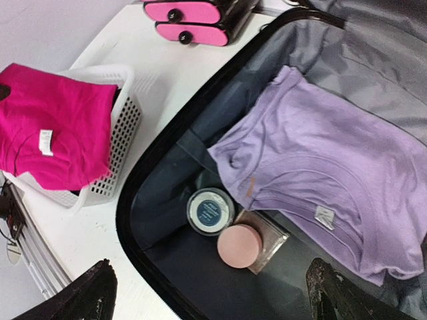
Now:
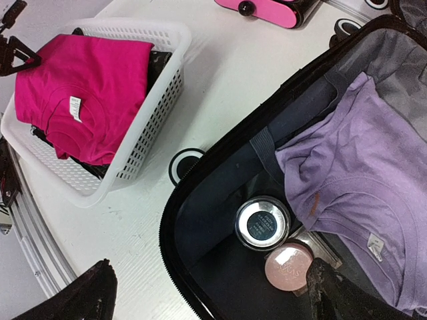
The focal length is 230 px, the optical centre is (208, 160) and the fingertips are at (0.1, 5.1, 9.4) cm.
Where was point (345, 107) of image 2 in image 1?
[267, 99]
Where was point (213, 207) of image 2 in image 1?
[162, 200]
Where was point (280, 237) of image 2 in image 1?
[226, 220]
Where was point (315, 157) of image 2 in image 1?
[244, 146]
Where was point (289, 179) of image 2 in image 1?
[223, 169]
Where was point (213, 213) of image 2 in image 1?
[164, 205]
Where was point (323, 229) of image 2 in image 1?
[263, 206]
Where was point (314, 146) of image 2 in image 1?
[241, 138]
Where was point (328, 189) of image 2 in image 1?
[263, 172]
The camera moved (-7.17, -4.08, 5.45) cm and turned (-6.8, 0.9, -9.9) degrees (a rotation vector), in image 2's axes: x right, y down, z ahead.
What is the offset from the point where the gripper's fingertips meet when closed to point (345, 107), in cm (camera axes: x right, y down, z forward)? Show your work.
In image 1: (267, 99)
Lens distortion: too large to triangulate
Depth by eye ~ 23.6 cm
Right of the camera ~ 16.3 cm
Down from the camera ~ -6.3 cm
Offset = (right, down, depth) - fingertips = (16.3, -6.3, 23.6) - (0.1, 5.1, 9.4) = (16.2, -11.4, 14.2) cm
Between the fingers? no
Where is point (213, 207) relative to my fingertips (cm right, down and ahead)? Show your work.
In image 1: (162, 200)
Lens distortion: small
Corrected for the turn = (162, 200) rotated by (6.8, -0.9, 9.9) degrees = (155, 164)
Disparity in x = 155 - 213 = -58 px
Pixels from centre = 155 - 208 = -53 px
Depth = (focal length * move right - pixels from centre * move ahead) / disparity = (230 * (-7.17) - (-53) * 5.45) / (-58) = (-1649.1 - (-288.85)) / (-58) = -1360.25 / (-58) = 23.5 cm
Right of the camera = (x - centre x) * depth / focal length = (213 - 208) * 23.5 / 230 = 0.5 cm
Down from the camera = (y - centre y) * depth / focal length = (207 - 160) * 23.5 / 230 = 4.8 cm
Offset = (right, down, depth) - fingertips = (0.5, 4.8, 23.5) - (0.1, 5.1, 9.4) = (0.4, -0.3, 14.1) cm
Between the fingers? no
